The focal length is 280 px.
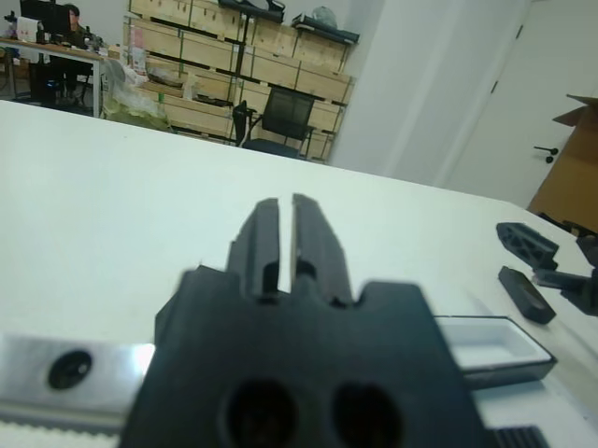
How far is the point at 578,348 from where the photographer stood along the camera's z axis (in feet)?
0.769

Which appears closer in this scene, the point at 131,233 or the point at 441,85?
the point at 131,233

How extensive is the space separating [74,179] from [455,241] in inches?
19.08

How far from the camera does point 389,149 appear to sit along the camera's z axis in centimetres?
279.9

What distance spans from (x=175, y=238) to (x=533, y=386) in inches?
11.72

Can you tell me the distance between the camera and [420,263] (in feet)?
1.014

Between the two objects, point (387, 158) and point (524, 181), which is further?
point (387, 158)

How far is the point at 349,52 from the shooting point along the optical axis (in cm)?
267.3

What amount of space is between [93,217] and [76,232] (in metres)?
0.029

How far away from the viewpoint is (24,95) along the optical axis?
2375 mm

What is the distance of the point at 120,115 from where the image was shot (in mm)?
2086

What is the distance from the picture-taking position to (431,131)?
8.977 ft

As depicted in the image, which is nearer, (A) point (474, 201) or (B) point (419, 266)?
(B) point (419, 266)

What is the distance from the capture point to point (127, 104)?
84.32 inches

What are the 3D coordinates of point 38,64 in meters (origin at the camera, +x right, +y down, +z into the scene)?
(-2.136, -1.398, 2.306)

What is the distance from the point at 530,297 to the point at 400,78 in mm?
2793

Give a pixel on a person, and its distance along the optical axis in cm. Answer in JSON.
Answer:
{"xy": [74, 15], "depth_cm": 223.5}

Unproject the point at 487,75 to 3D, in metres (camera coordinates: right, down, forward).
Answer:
(1.883, -1.409, 2.530)
